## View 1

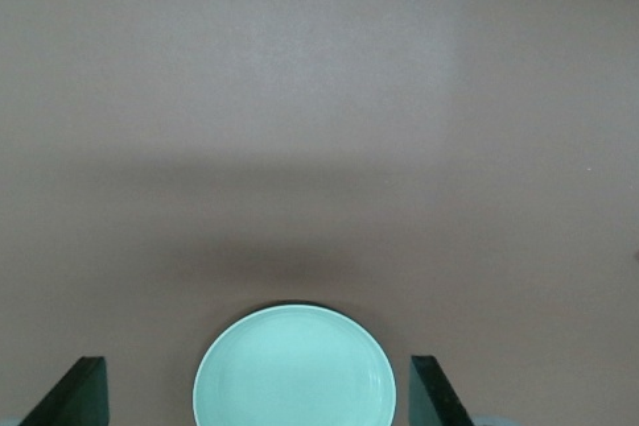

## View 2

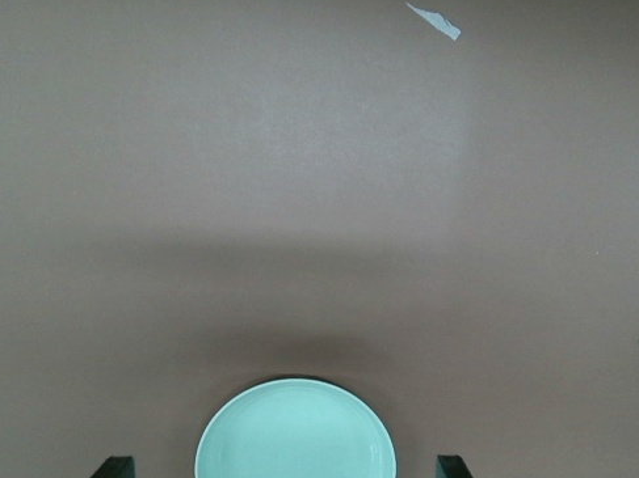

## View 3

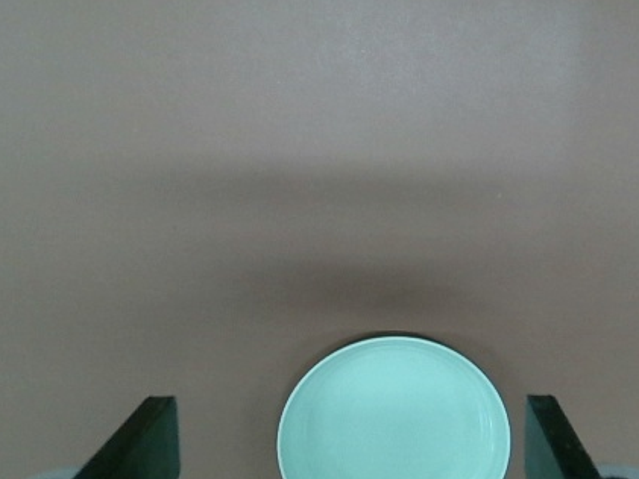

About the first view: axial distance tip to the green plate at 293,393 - 33.8cm
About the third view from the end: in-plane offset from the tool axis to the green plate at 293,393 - right 1.2cm, then down 19.1cm
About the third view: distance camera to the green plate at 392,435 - 51.7cm
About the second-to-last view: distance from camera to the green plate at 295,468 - 52.0cm
